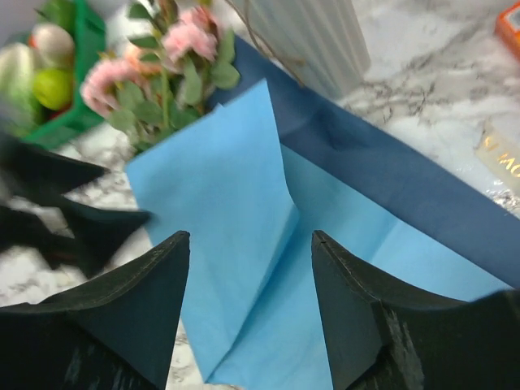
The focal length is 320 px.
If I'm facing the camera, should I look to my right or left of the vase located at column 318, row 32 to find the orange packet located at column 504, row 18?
Left
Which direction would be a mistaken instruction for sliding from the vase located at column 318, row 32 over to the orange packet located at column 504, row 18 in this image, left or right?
Left
